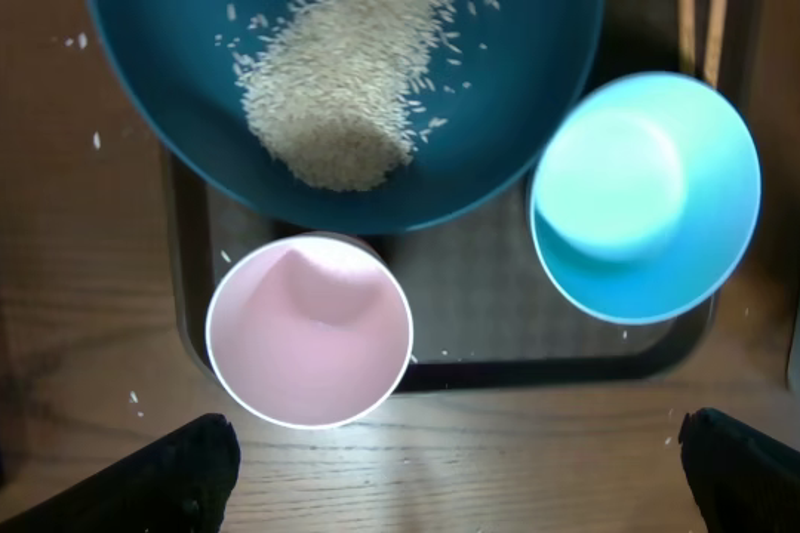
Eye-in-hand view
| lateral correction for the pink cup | Left. |
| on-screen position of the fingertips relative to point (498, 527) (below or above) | Above. |
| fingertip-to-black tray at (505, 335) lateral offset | 3.0 centimeters right. |
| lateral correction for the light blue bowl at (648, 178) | Right. |
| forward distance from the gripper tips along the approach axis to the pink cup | 14.5 centimeters. |
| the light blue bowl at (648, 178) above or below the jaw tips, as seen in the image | Above. |
